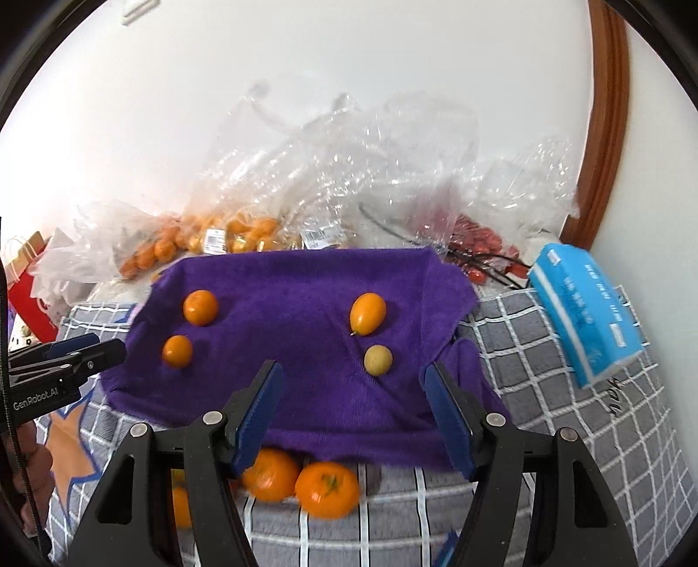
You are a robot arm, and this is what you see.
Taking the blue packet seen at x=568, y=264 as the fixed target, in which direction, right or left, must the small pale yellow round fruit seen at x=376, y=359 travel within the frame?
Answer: right
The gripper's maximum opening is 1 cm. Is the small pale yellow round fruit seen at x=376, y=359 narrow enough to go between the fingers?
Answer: no
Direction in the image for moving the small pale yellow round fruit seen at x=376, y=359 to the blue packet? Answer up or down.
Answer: up
